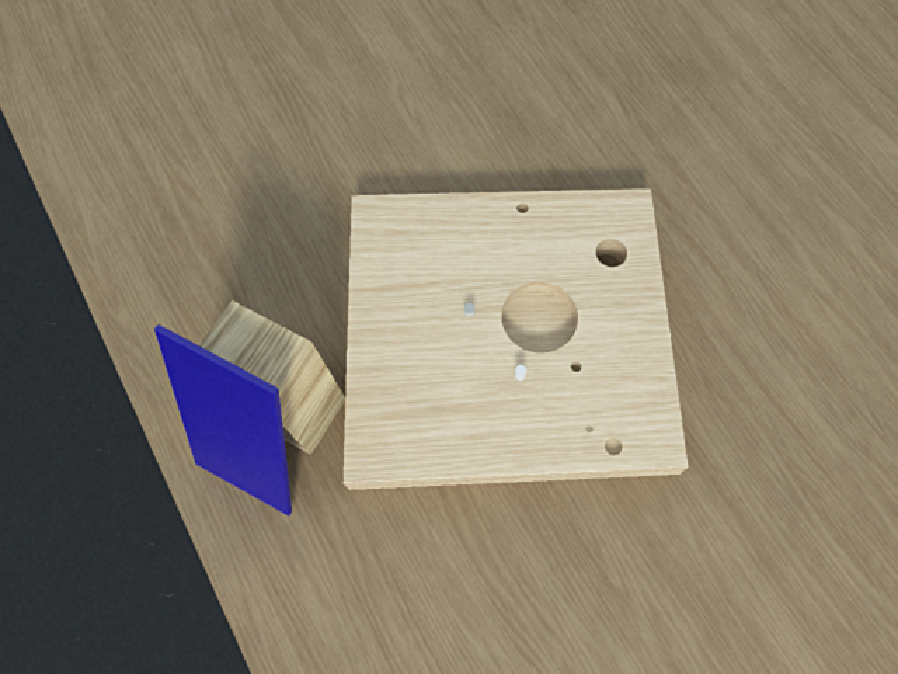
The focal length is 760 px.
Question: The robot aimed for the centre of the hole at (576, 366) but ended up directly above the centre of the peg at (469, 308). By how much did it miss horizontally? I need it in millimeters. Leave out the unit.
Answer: 81

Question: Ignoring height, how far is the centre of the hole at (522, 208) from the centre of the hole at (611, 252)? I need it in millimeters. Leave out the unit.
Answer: 72

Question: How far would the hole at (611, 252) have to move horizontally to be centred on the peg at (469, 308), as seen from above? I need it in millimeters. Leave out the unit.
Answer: 110

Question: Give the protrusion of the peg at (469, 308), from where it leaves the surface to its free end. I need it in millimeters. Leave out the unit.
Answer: 8

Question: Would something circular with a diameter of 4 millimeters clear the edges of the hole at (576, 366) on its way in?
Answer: yes

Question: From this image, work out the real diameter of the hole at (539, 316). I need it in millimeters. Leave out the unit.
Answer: 53

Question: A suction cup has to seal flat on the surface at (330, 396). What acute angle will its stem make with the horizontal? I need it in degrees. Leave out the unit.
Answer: 0

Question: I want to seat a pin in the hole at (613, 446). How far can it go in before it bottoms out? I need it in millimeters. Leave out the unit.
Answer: 5

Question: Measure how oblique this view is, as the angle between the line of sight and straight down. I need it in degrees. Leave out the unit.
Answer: 21

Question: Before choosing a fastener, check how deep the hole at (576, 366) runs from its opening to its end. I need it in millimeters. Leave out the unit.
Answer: 7

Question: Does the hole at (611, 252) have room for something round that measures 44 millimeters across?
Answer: no

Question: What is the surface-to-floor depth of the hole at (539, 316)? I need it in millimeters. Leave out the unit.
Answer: 16

